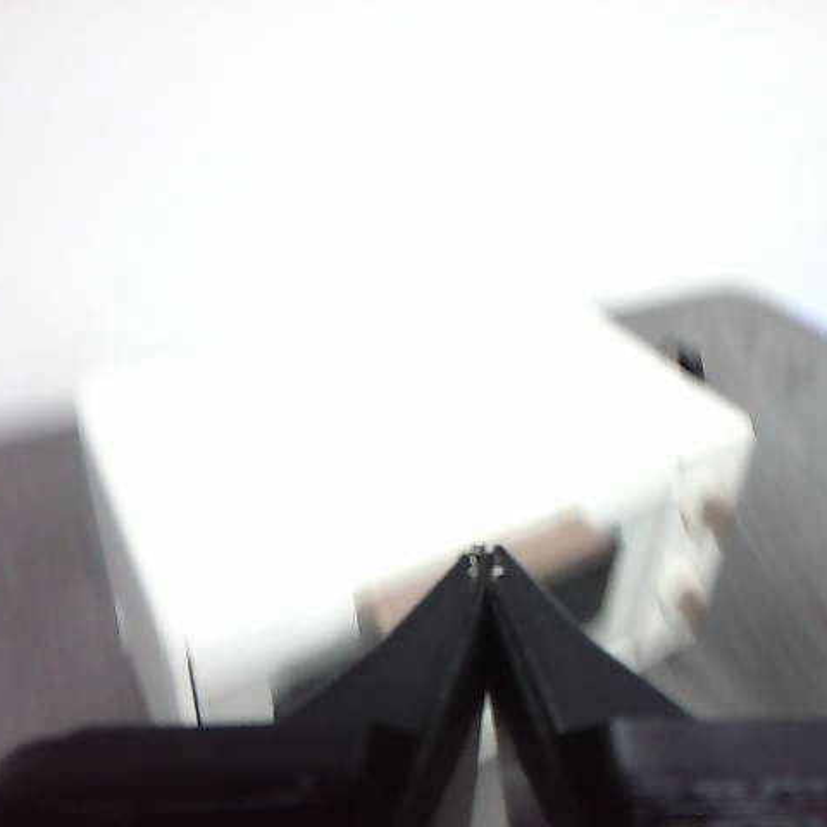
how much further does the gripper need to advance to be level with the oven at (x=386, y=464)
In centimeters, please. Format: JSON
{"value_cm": 27.9}

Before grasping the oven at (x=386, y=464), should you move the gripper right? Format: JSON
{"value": false}

